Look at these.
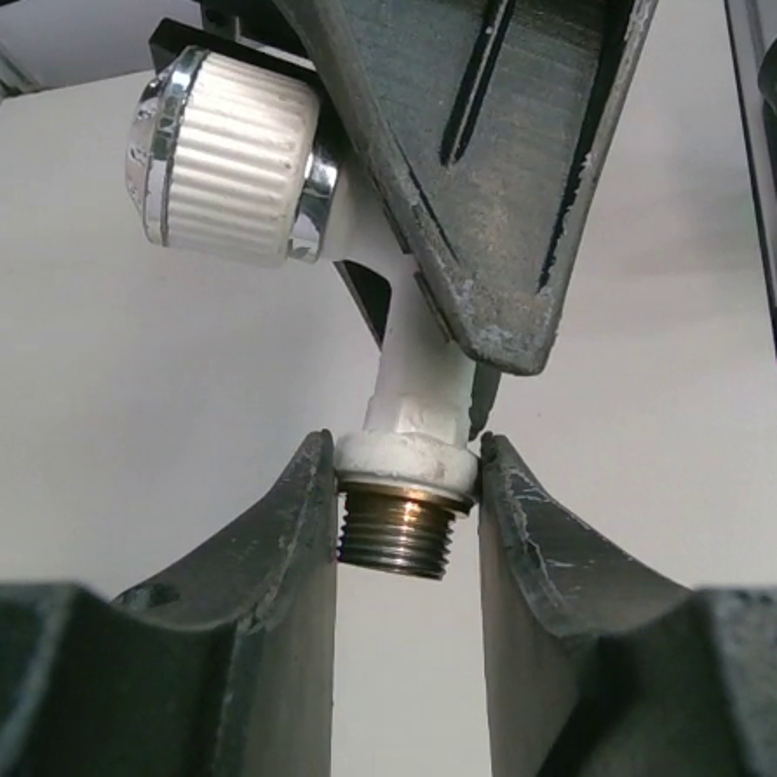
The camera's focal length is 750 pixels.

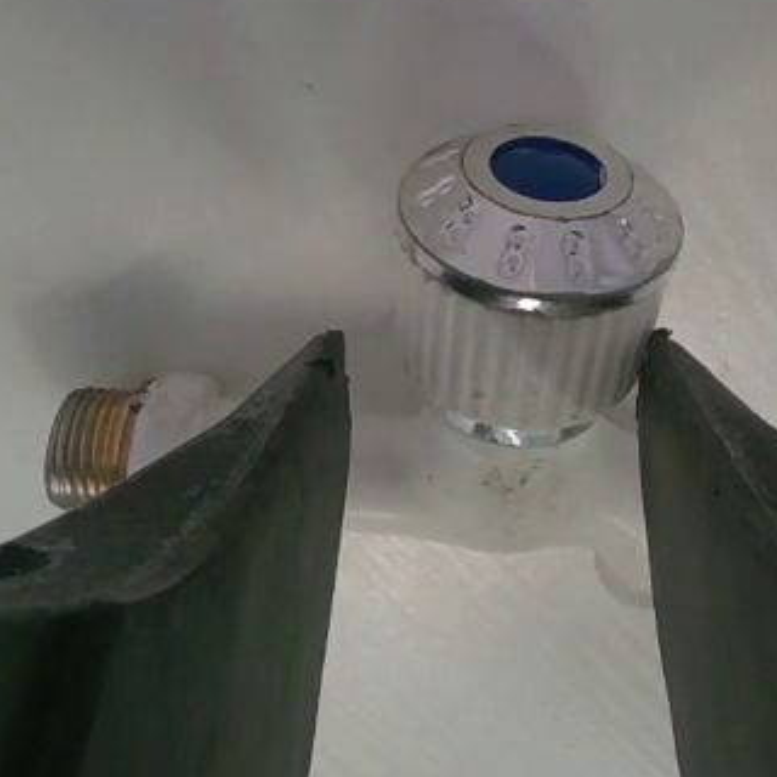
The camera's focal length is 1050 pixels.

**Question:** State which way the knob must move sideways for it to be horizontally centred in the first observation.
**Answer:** Right

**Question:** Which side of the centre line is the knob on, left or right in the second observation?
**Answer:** Right

